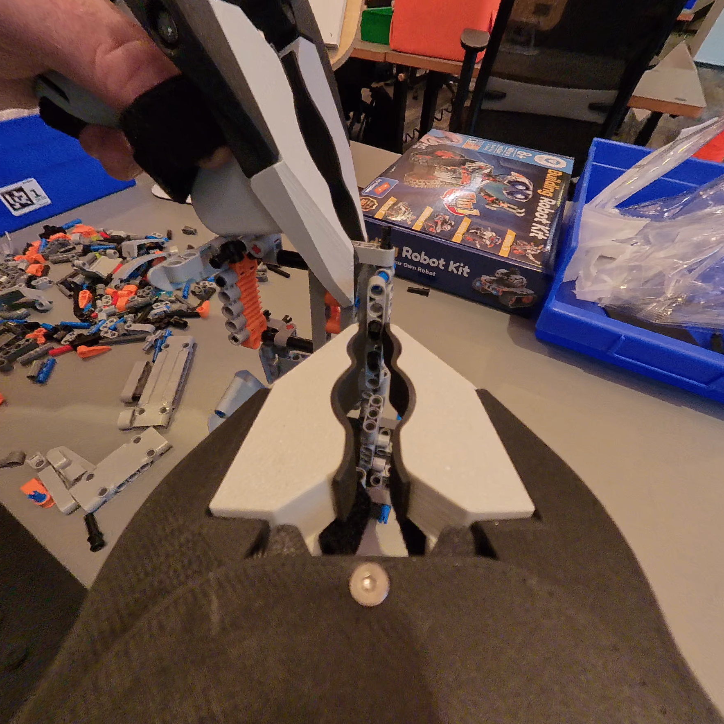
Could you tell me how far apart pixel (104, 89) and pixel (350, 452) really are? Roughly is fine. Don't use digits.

thirteen centimetres

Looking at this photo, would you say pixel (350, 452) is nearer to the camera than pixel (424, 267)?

yes

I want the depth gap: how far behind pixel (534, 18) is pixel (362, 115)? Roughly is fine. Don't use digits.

one hundred forty-five centimetres

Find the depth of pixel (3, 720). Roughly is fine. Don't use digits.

fifteen centimetres

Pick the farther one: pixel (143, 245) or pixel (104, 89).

pixel (143, 245)

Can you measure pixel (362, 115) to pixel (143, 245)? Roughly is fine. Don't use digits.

two hundred fifty-three centimetres

